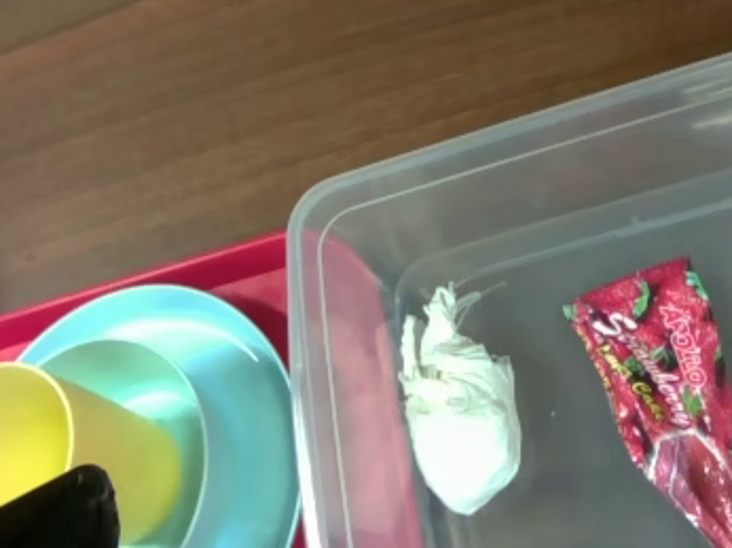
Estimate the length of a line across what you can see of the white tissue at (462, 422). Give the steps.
Physical size ≈ 9.0 cm
Opposite edges: (444, 289), (475, 511)
Size in the image = sqrt((475 - 444)^2 + (511 - 289)^2) = 224 px
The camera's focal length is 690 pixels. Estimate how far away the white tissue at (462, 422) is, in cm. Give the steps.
Depth = focal length * physical size / size in the image = 690 * 9.0 / 224 = 27.7 cm
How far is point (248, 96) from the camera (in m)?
0.406
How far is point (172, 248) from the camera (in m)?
0.378
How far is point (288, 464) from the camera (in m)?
0.302
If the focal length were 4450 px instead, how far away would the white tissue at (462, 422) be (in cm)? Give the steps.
Depth = focal length * physical size / size in the image = 4450 * 9.0 / 224 = 178.8 cm
